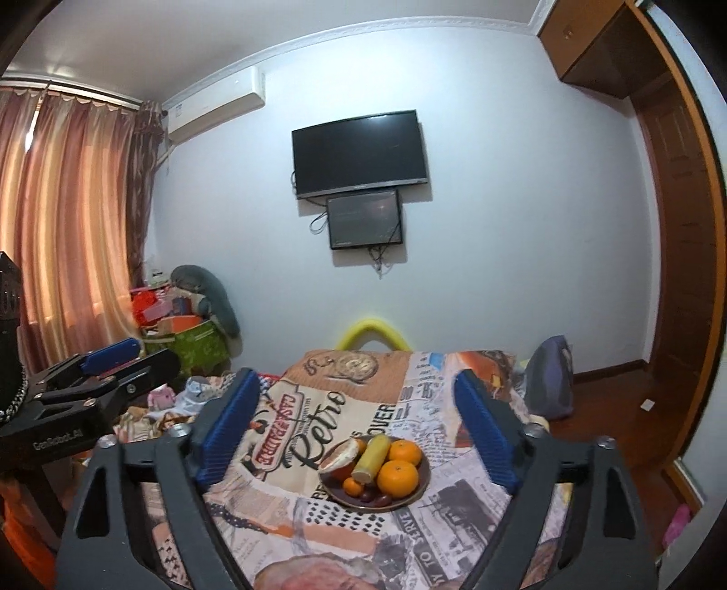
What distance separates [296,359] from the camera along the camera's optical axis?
1.751 m

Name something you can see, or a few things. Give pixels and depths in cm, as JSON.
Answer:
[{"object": "newsprint cloth", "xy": [408, 409], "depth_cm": 62.8}]

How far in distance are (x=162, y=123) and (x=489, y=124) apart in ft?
8.117

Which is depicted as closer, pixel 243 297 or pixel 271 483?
pixel 271 483

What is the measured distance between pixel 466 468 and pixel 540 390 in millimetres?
1139

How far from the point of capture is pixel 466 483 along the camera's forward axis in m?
0.372

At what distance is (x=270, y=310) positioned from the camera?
172.2cm

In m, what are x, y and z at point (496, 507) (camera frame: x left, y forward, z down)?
(-0.219, 0.305, 0.320)

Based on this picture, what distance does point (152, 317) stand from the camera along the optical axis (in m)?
1.422

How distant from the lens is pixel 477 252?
1.408m

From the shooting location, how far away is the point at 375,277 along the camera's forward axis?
1.555 metres

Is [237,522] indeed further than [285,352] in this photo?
No

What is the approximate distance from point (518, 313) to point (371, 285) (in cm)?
86.7

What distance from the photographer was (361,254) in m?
1.545

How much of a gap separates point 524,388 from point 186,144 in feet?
8.273

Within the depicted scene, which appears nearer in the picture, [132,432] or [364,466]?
[364,466]

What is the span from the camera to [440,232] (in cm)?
143.3

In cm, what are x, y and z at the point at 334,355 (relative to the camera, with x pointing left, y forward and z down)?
(6.7, 87.8, 17.3)
